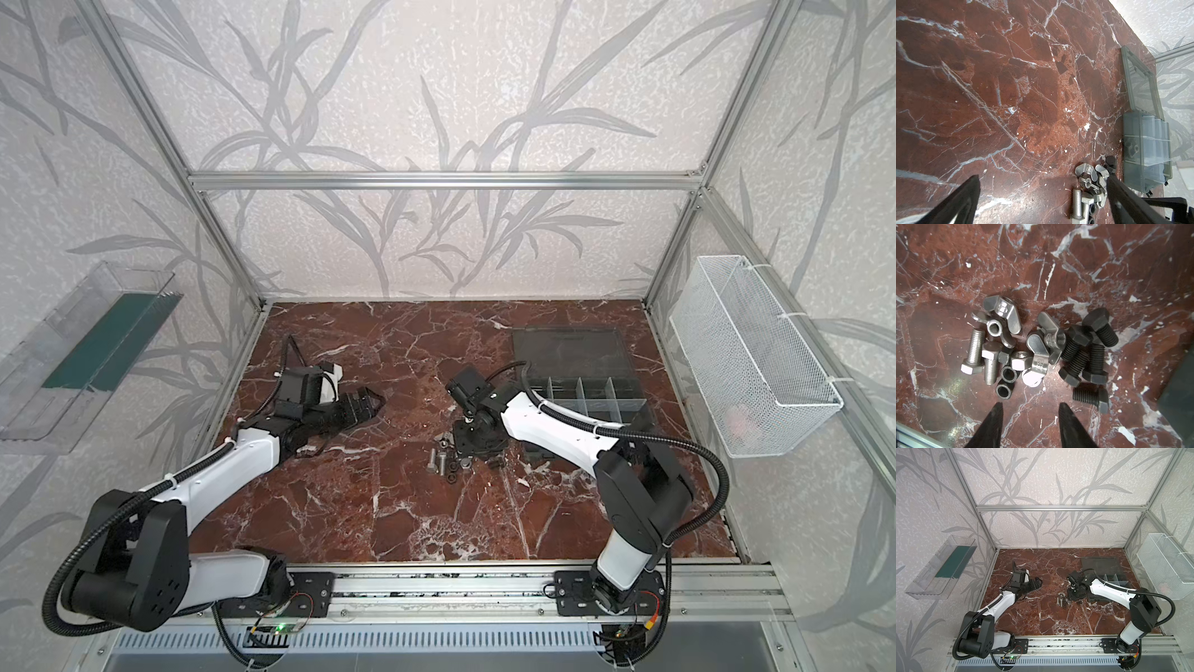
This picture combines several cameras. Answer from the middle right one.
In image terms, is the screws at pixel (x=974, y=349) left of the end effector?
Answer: yes
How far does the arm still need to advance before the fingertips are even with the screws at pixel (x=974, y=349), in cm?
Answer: 6.5 cm from the fingertips.
